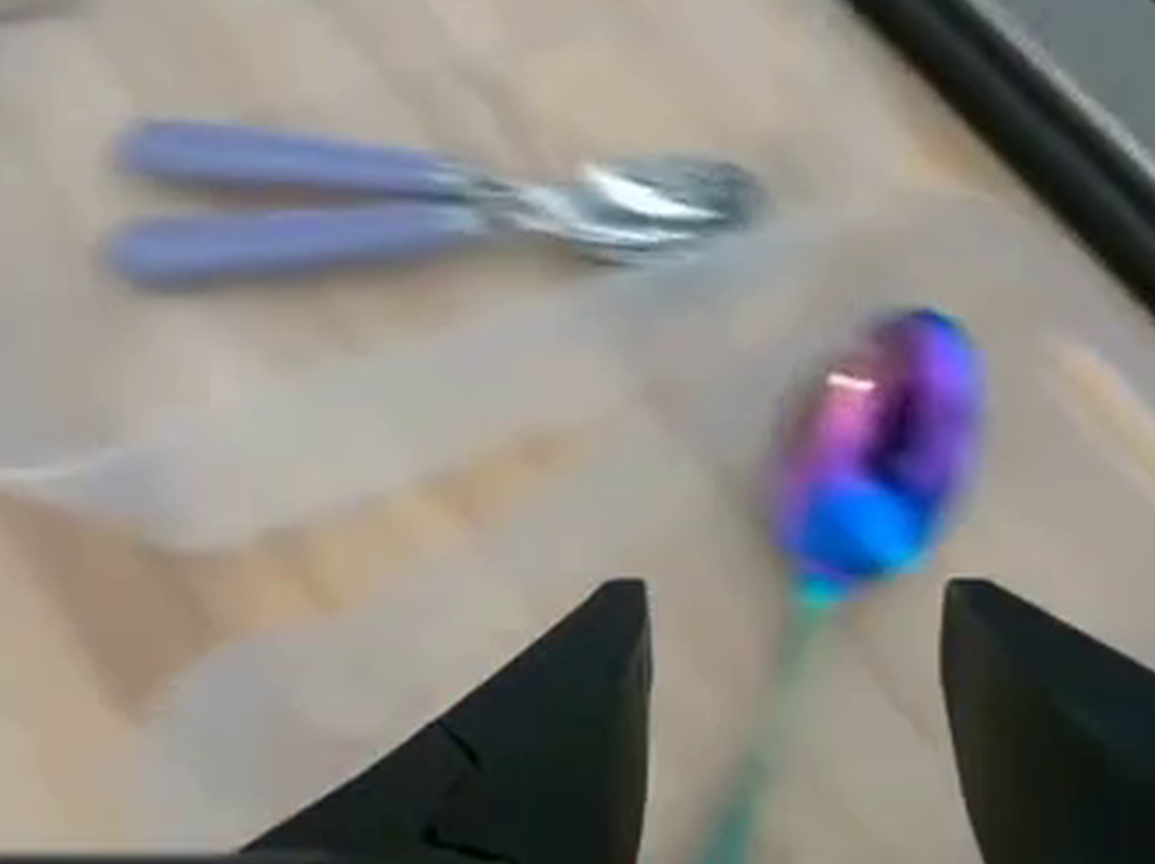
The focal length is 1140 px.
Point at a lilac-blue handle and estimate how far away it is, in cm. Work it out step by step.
Location: (229, 155)
Edges: (120, 144), (465, 179)
Apparent size = √((465 − 120)² + (179 − 144)²) = 347 px
Actual size ≈ 9.3 cm
Depth = focal length × actual size ÷ apparent size = 1140 × 9.3 ÷ 347 = 30.6 cm
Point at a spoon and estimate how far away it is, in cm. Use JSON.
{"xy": [880, 438], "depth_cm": 25.3}
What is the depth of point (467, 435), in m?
0.283
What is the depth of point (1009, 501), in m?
0.292
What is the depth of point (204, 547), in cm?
26.6
